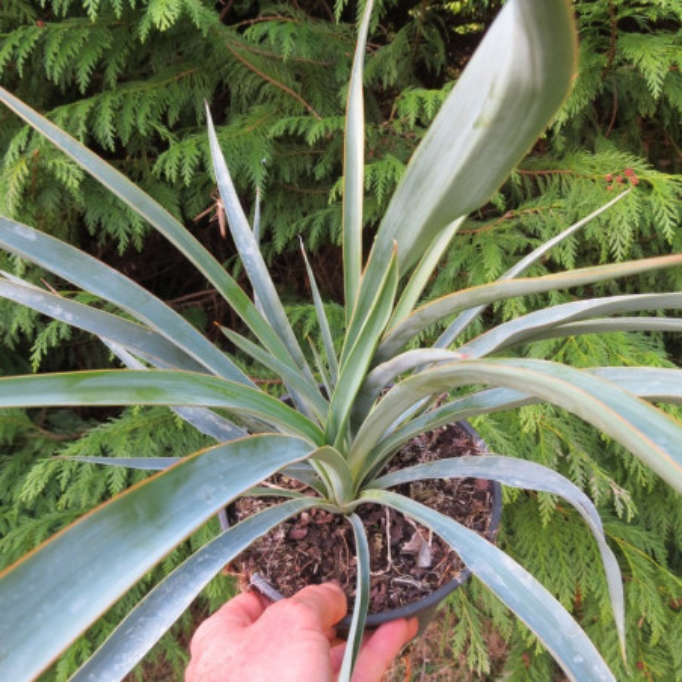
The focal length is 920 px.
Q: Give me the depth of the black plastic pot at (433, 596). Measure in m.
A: 0.556m.
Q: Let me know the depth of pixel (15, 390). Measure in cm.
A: 39.8cm.
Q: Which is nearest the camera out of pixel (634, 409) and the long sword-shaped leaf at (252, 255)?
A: Pixel (634, 409).
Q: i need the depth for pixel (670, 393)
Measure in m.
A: 0.422m.
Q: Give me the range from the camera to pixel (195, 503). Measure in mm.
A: 390mm.
